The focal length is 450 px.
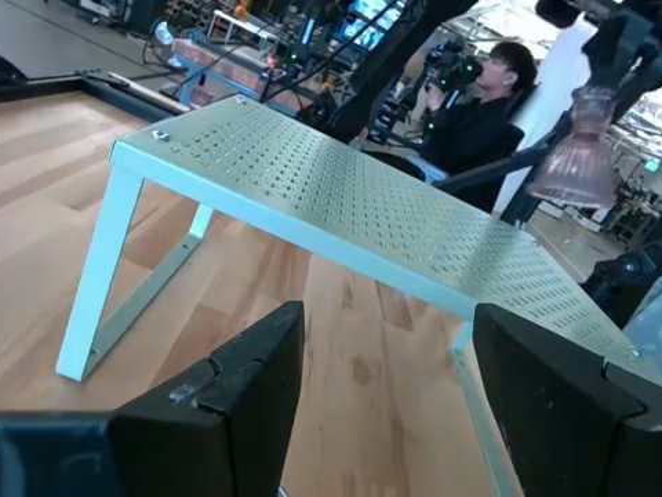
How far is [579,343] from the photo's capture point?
231 mm

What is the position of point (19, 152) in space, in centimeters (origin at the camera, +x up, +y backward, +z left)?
(10.0, -47.4, 32.3)

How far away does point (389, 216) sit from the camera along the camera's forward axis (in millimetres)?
269

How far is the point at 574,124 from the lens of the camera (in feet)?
1.199

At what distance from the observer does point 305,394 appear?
0.346 metres

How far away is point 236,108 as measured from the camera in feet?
1.174

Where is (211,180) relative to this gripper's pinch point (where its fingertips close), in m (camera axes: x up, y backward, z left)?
(0.051, -0.096, 0.068)

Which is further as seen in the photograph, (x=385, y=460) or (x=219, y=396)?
(x=385, y=460)

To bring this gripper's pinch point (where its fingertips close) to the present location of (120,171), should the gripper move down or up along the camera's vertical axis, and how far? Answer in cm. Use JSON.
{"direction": "up", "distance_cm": 5.6}

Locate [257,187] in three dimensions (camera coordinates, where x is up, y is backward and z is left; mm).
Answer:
(30, -221, 36)

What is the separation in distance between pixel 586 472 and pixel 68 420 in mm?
66

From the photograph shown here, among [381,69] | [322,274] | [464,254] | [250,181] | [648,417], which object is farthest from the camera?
[381,69]

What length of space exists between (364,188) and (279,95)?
64.63 inches

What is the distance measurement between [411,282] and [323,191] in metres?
0.086

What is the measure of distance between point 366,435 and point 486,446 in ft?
0.404

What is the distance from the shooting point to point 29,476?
0.038 m

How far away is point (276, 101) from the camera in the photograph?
181.0 cm

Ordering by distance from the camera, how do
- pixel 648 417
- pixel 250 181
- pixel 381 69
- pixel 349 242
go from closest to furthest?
pixel 648 417, pixel 349 242, pixel 250 181, pixel 381 69

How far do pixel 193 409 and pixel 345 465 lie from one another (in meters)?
0.274

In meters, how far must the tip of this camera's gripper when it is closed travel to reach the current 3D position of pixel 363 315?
0.387

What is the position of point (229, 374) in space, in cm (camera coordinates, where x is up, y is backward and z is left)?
(-1.9, -6.9, 1.5)

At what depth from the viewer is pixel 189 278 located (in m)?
0.414

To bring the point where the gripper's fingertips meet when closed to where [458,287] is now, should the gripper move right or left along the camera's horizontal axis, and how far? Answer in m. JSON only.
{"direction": "right", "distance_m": 0.047}

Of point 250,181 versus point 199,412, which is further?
point 250,181

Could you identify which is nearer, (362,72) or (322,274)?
(322,274)

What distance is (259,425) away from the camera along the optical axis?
0.073m

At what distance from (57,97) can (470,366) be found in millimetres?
673
